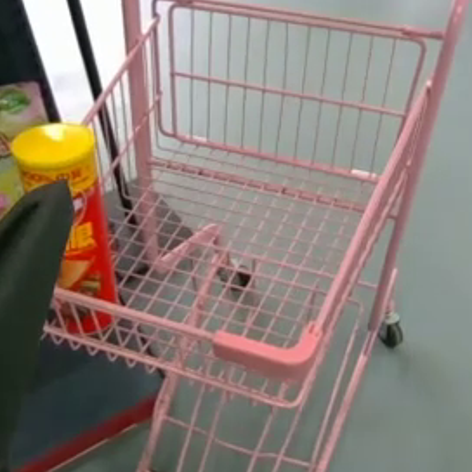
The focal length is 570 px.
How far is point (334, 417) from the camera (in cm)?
114.8
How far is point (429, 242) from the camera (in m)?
1.47
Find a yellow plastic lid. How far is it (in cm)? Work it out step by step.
Location: (51, 146)
Edges: (11, 146), (94, 146)
Size in pixels = 94 - 11 = 83 px
Physical size ≈ 6.7 cm
Distance from the camera = focal length × physical size / size in pixels = 570 × 6.7 / 83 = 46.0 cm
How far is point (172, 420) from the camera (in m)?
1.07
